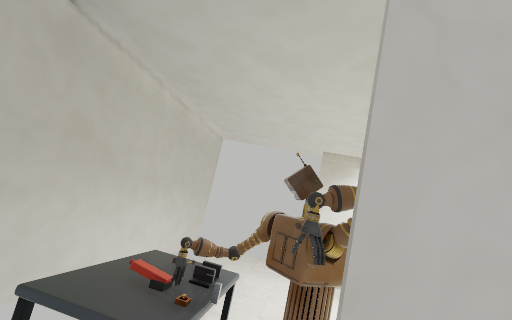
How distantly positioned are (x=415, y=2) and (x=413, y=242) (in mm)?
970

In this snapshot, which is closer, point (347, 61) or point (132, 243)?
point (347, 61)

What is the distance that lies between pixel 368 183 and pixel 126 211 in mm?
3899

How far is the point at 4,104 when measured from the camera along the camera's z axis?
2.20 meters

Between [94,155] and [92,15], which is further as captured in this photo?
[94,155]

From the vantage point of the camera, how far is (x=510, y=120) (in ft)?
3.06

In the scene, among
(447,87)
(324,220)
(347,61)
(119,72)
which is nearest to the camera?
(447,87)

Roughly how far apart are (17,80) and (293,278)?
2785 mm

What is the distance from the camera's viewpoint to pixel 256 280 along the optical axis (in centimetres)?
500.0

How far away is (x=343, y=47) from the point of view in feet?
7.76

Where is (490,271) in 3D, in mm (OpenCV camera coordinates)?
(775, 369, 856)

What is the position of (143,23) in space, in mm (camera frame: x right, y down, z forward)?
(-1165, -1414, 2682)

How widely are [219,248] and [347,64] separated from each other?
2129 millimetres

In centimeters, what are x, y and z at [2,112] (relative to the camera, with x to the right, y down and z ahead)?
(-215.3, -40.3, 220.0)

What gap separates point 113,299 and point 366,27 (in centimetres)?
253.7

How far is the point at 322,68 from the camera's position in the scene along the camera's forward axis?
2777mm

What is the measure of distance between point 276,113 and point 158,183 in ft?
8.03

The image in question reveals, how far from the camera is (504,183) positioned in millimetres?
898

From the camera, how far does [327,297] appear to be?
1468mm

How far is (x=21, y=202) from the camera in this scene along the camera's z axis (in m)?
2.48

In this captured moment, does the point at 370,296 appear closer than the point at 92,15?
Yes

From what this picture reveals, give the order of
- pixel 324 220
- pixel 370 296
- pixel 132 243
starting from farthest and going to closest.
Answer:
pixel 324 220 > pixel 132 243 > pixel 370 296

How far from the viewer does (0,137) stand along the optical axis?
2.22m
